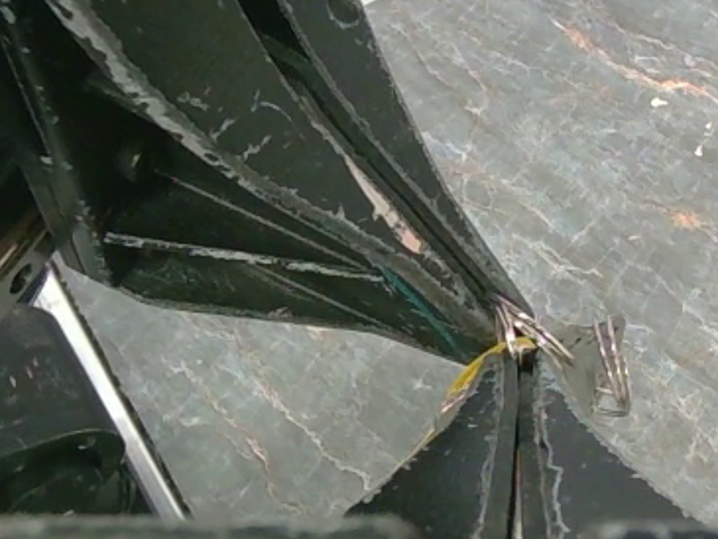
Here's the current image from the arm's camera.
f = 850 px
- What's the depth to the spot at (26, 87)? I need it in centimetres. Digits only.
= 11.6
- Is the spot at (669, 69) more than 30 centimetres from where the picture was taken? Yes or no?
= yes
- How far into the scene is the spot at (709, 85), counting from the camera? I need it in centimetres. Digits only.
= 56.1
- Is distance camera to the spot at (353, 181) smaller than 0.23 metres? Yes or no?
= yes
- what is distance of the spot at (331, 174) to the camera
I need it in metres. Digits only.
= 0.133
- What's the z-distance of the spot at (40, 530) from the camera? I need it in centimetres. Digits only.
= 3.7
